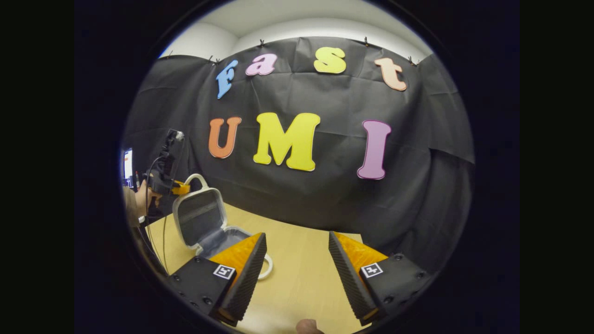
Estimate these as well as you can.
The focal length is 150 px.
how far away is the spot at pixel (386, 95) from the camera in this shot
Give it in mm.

560

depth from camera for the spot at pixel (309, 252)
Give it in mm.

636

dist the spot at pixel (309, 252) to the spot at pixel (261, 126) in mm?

770

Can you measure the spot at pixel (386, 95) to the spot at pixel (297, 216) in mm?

907

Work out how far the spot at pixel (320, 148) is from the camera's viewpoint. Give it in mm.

711

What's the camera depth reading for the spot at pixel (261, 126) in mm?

775

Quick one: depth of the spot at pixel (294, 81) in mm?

668

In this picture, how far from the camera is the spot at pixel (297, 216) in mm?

854

